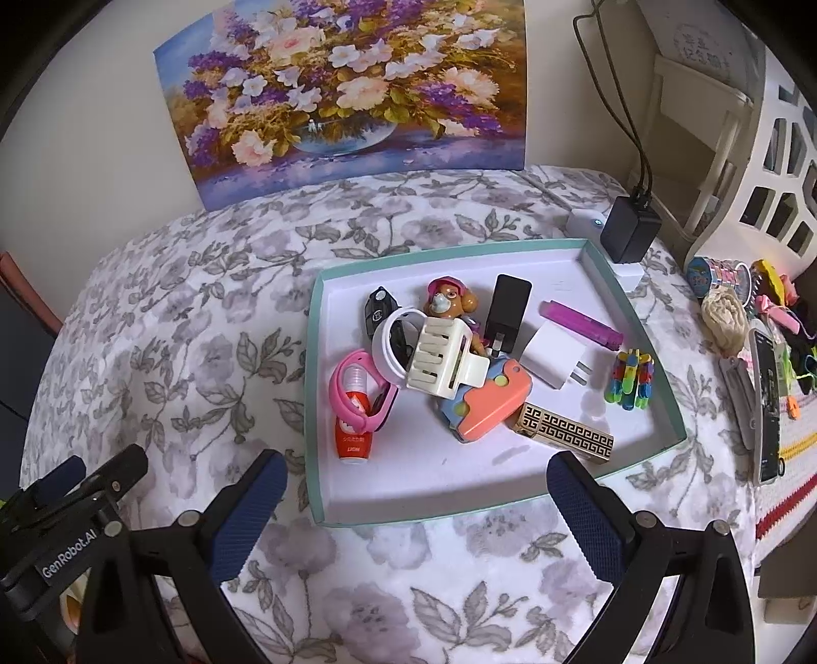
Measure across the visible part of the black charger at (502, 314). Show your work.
Real span: about 2.6 cm
Edge pixels: (489, 311), (522, 319)
Span in the image = sqrt((522 - 489)^2 + (319 - 311)^2) = 34 px
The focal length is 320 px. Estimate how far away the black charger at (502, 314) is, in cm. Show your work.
Depth = focal length * real span / span in the image = 320 * 2.6 / 34 = 24.5 cm
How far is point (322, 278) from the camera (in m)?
0.29
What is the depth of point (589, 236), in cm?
29.4
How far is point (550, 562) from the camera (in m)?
0.17
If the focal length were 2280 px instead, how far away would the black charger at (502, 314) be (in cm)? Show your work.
Depth = focal length * real span / span in the image = 2280 * 2.6 / 34 = 174.4 cm
